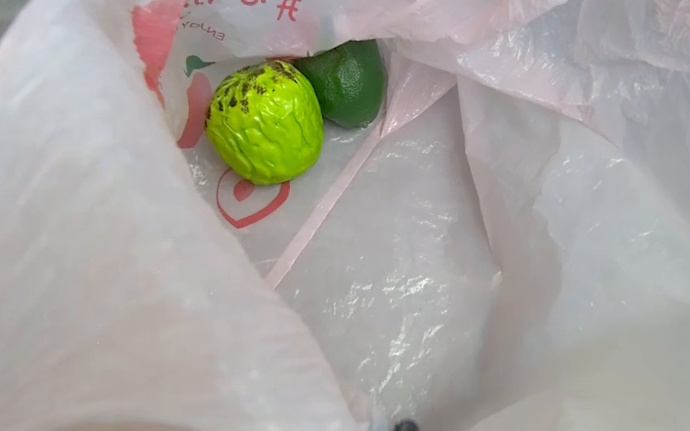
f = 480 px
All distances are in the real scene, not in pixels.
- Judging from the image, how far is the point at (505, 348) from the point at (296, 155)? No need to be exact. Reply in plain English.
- Straight-line distance, the point at (505, 348) to the point at (296, 155): 16 cm.
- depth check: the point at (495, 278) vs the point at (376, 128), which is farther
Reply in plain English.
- Between the point at (495, 278) and the point at (376, 128), the one lying at greater depth is the point at (376, 128).
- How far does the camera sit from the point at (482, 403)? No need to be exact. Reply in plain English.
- The camera depth at the point at (482, 403) is 28 cm.
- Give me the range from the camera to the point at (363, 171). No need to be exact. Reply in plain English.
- The distance between the camera and the point at (363, 171) comes out to 34 cm.
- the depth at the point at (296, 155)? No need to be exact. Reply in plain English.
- From the lens, the point at (296, 155) is about 30 cm away.
